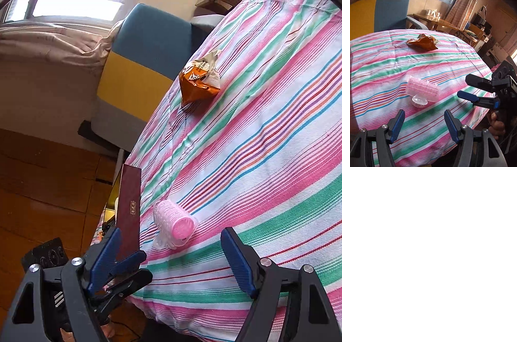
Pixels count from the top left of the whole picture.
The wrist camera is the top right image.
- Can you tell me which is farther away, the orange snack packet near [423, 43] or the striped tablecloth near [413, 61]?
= orange snack packet
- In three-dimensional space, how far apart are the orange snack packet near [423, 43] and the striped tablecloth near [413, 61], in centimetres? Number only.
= 9.5
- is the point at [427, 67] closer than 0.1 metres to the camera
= no
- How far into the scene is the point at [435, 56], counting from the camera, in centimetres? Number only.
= 28.2
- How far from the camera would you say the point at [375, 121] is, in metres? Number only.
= 0.103
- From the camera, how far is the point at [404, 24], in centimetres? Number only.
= 69.3
